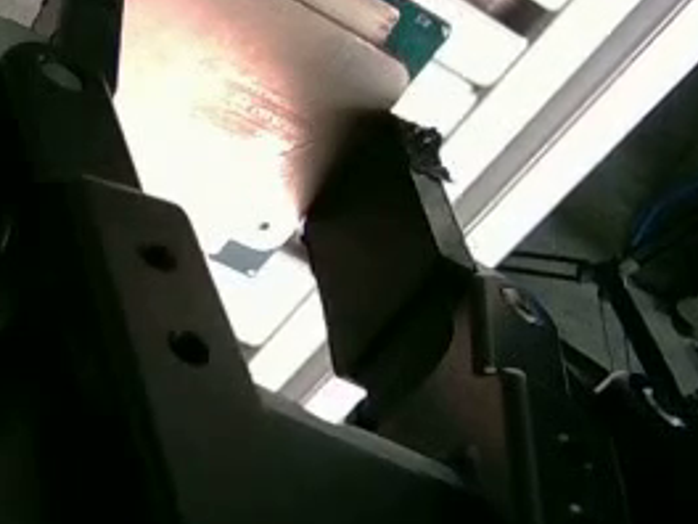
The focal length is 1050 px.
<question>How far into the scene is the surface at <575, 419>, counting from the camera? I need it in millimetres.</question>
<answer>From the lens, the surface at <575, 419> is about 105mm away.</answer>
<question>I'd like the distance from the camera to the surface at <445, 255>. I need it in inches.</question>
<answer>Measured from the camera, the surface at <445, 255> is 5.1in away.</answer>
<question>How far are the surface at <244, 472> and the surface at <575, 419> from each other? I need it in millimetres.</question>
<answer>Straight-line distance, the surface at <244, 472> to the surface at <575, 419>: 43mm.</answer>
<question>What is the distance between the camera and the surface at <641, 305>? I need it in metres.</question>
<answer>The surface at <641, 305> appears at a camera distance of 1.385m.</answer>
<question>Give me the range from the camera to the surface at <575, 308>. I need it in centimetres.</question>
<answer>The distance from the camera to the surface at <575, 308> is 134.6cm.</answer>
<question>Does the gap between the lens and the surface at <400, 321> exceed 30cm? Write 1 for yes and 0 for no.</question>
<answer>0</answer>
